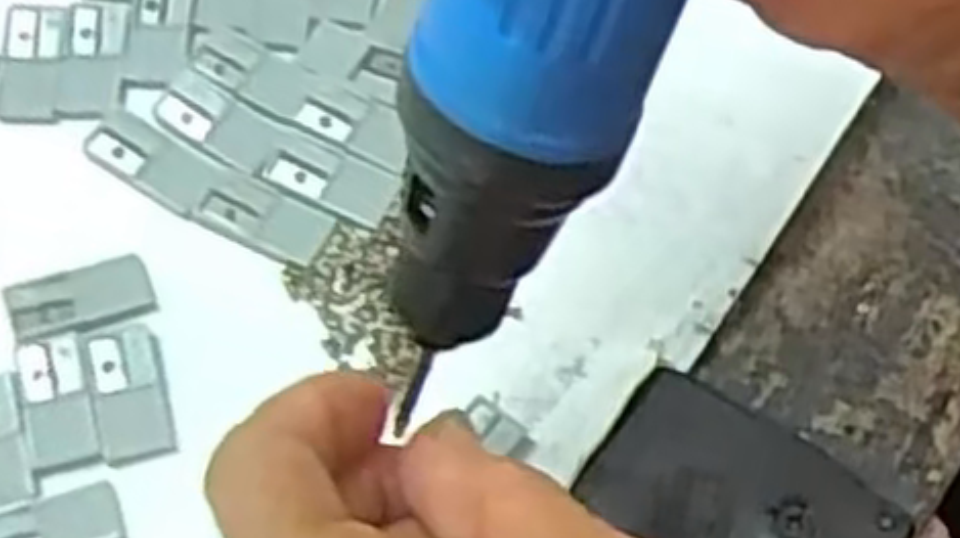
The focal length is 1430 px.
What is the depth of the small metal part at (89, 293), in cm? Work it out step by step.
Opposite edges: (9, 318), (151, 281)
True size ≈ 3.0 cm
Size in the image = √((151 − 9)² + (318 − 281)²) = 147 px
Depth = focal length × true size / size in the image = 1430 × 3.0 / 147 = 29.2 cm
